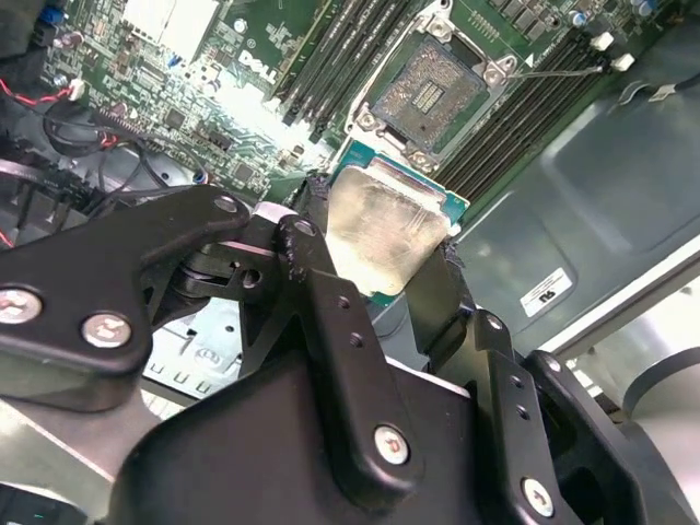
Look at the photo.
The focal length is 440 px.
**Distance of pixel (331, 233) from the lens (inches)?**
about 5.7 inches

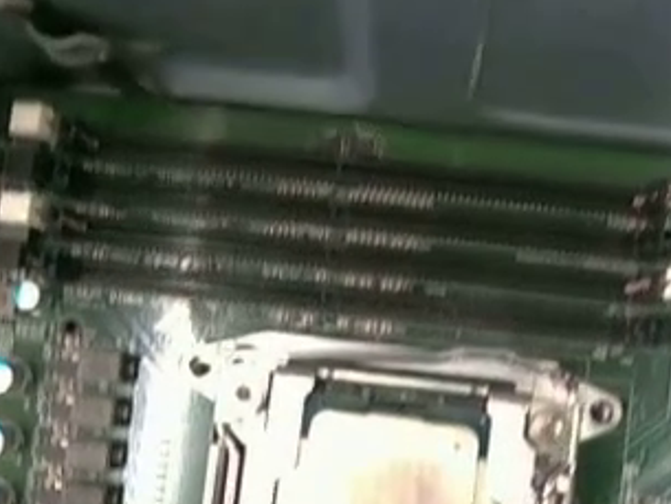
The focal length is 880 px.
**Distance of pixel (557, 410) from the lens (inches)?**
about 7.5 inches

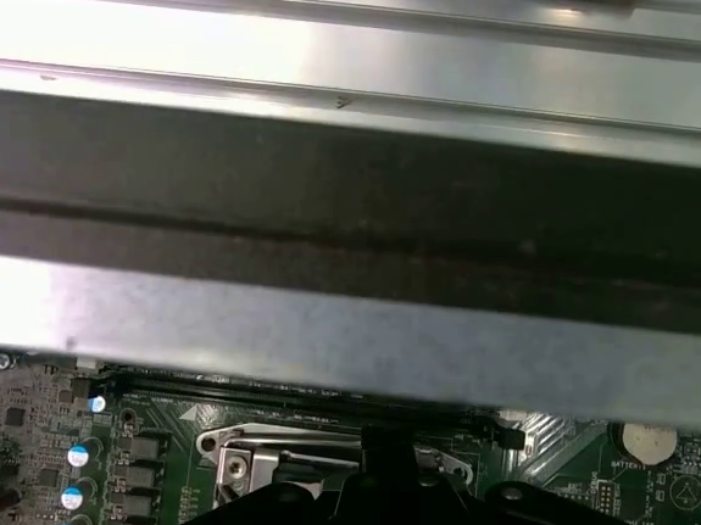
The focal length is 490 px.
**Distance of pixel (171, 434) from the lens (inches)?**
about 7.1 inches

